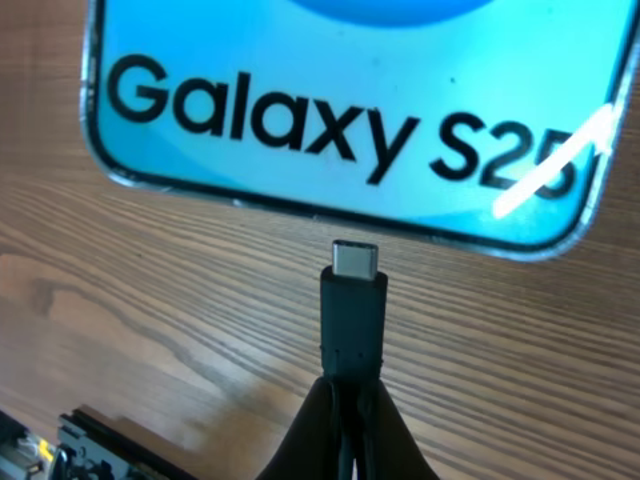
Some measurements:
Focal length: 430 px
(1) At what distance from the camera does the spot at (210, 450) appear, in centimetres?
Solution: Maybe 39 cm.
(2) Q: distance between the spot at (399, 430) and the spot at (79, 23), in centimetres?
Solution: Estimated: 54 cm.
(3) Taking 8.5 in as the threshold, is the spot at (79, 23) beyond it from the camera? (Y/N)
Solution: Y
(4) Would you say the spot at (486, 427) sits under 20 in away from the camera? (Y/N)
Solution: Y
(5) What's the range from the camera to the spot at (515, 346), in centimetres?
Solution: Approximately 26 cm.
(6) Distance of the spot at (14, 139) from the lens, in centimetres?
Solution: Somewhere near 53 cm.
